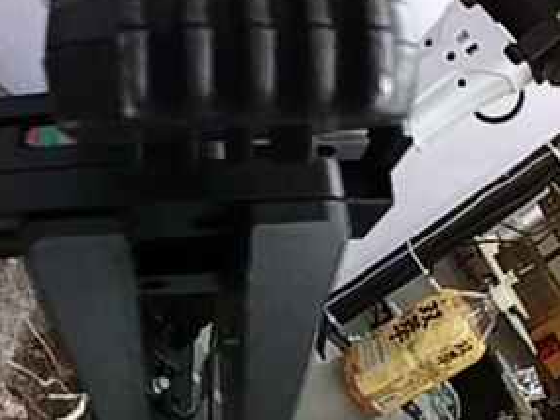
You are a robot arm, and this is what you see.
Along the camera's viewing axis, the surface at (466, 150) is 732 millimeters out.
From the lens, the surface at (181, 207) is about 127 millimeters away.
The scene depth at the surface at (331, 407) is 715 millimeters.
The segment joining the surface at (448, 254) and the surface at (466, 150) has a length of 123 millimeters.
Out of the surface at (448, 254) and the surface at (95, 381), the one further from the camera is the surface at (448, 254).
